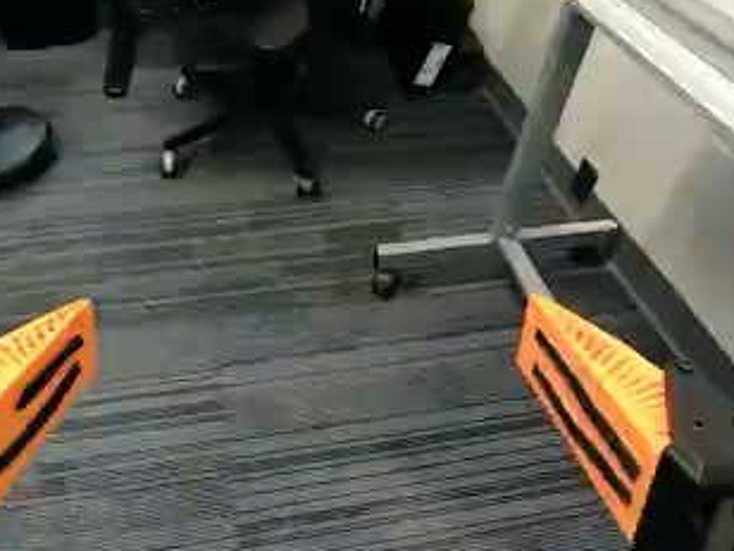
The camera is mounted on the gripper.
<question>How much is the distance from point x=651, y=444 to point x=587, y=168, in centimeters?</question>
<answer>140.0</answer>
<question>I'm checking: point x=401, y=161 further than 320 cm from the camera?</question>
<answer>Nope</answer>
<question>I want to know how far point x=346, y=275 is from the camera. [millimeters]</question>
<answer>1287</answer>
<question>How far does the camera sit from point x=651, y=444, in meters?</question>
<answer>0.132</answer>
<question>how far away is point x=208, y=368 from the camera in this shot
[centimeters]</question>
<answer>110.6</answer>
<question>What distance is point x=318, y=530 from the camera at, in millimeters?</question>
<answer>959</answer>
